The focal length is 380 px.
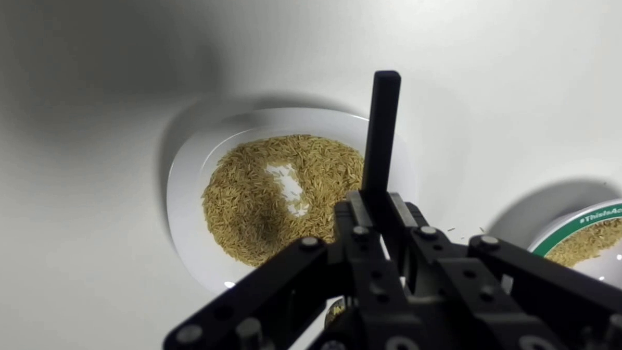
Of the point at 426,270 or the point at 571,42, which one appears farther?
the point at 571,42

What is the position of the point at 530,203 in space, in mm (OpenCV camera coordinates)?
(227, 29, 393)

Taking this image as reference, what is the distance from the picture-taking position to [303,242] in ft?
0.389

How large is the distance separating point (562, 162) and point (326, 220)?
0.780ft

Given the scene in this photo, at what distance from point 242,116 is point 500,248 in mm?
219

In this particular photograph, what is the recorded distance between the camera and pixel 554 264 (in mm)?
113

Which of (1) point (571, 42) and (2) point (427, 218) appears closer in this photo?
(1) point (571, 42)

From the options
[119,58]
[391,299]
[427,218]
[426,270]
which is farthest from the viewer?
[427,218]

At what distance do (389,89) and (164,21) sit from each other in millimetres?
196

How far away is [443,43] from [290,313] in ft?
0.858

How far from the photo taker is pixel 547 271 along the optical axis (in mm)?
108

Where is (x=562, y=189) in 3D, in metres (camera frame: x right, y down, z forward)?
(0.258, 0.015, 0.388)

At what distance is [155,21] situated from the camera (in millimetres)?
271

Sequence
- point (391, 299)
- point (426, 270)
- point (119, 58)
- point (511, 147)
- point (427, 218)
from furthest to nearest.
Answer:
point (427, 218)
point (511, 147)
point (119, 58)
point (426, 270)
point (391, 299)

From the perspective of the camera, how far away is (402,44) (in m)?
0.295

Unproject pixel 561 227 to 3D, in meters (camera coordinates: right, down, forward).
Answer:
(0.232, 0.049, 0.349)

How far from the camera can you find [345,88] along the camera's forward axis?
0.309m

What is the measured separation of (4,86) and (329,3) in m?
0.248

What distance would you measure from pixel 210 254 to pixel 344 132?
0.171 m

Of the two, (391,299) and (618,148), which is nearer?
(391,299)

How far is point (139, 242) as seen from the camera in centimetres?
36.8

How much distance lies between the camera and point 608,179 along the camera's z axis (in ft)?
1.273

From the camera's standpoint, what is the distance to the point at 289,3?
273 millimetres
